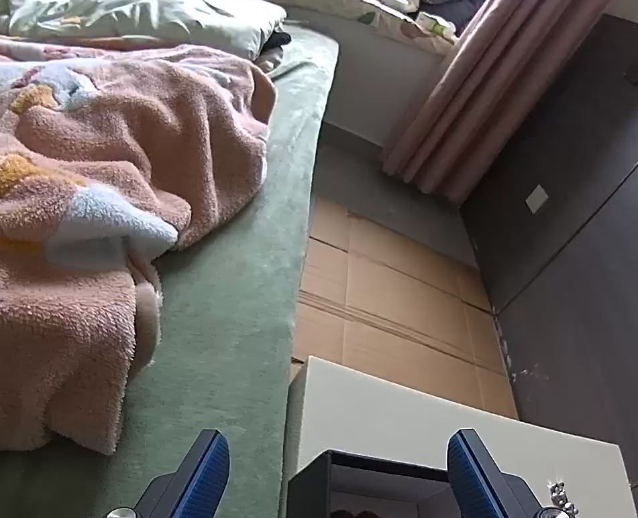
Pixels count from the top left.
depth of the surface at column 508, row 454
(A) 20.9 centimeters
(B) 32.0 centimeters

B

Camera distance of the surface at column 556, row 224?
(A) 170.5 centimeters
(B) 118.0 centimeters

B

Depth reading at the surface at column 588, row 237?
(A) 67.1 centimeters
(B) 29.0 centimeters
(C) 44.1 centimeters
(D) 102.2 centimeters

D

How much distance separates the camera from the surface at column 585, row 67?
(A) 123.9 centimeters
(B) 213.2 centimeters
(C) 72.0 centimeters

A

